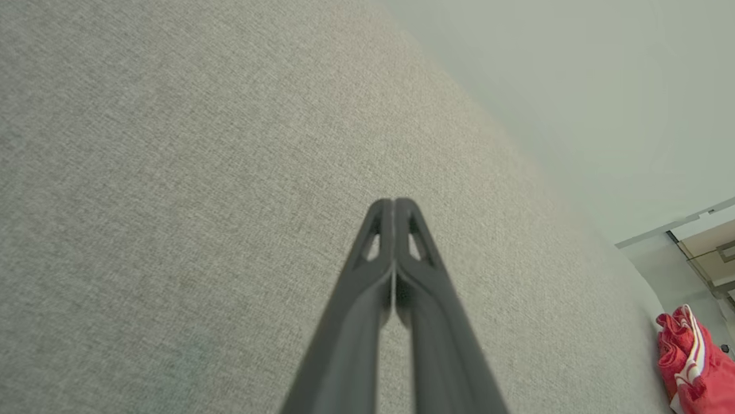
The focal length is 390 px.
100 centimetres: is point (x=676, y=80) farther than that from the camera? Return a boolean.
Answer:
false
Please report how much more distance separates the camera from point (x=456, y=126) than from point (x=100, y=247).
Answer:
21.5 centimetres
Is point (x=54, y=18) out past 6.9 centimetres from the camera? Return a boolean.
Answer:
true
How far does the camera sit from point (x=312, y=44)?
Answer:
26.5 centimetres
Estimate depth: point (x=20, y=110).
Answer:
14.2 centimetres
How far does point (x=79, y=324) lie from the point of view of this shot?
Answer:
13.5 centimetres
